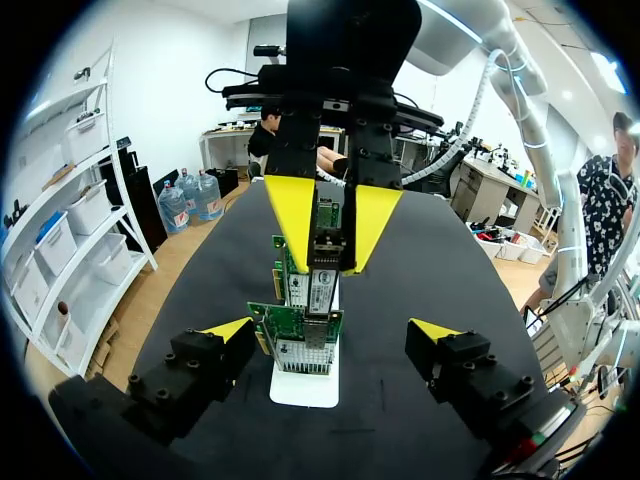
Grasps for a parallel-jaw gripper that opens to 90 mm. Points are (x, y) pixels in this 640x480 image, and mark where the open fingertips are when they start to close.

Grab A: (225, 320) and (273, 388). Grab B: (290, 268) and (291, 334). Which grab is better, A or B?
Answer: B

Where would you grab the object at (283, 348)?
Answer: [[282, 304], [304, 280]]

